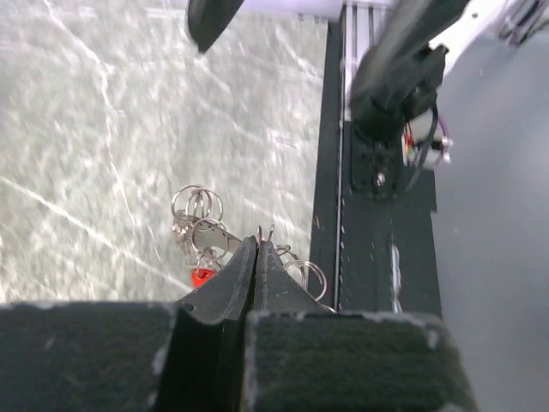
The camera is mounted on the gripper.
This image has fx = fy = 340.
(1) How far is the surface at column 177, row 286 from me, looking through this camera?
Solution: 36.9 cm
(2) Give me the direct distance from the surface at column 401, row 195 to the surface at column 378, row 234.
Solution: 6.7 cm
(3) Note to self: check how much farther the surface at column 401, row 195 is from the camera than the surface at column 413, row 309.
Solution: 6.3 cm
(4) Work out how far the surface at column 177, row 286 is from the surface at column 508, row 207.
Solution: 43.0 cm
